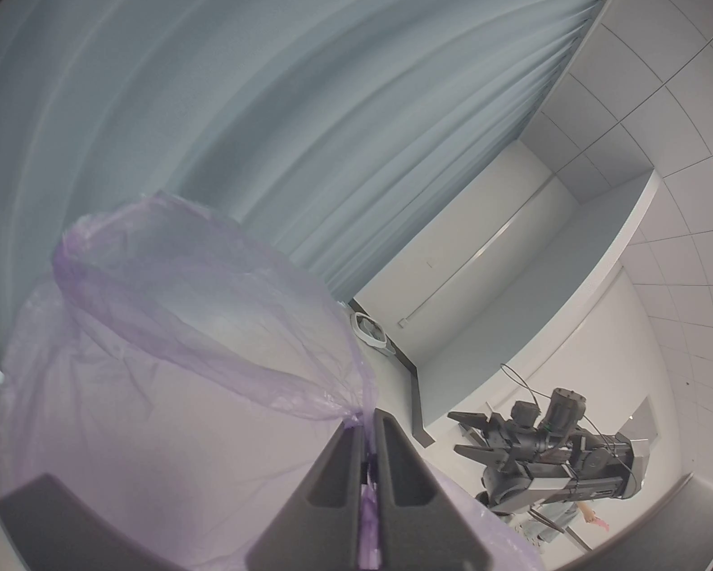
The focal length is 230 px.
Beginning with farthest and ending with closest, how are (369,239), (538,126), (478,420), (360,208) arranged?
(538,126) > (369,239) > (360,208) > (478,420)

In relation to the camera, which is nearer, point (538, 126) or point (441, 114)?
point (441, 114)

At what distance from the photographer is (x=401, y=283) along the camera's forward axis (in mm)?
2296

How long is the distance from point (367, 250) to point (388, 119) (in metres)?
0.862

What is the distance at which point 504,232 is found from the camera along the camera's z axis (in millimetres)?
2108

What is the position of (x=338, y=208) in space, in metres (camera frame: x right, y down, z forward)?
(-0.061, -0.264, 0.782)

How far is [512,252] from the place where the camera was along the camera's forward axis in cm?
211.1

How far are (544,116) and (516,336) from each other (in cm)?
217.3

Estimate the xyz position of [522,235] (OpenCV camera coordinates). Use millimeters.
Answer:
(1724, -536, 2078)

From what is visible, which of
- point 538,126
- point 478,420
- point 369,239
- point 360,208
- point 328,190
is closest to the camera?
point 478,420

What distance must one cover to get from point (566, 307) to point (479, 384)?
29.13 inches

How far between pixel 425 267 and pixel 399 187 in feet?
4.533

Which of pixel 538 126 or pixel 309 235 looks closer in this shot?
pixel 309 235

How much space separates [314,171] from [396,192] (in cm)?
56.7

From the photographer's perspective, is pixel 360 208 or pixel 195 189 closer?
pixel 195 189

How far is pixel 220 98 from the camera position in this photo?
220mm

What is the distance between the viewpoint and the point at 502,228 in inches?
82.76

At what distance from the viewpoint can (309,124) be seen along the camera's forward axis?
384 mm

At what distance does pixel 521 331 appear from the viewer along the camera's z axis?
52.68 inches

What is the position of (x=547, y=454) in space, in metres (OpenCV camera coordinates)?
(0.292, 0.258, 0.237)

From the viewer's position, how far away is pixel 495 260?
2.147 metres

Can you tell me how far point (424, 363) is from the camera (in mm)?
2292

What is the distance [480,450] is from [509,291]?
7.382 ft
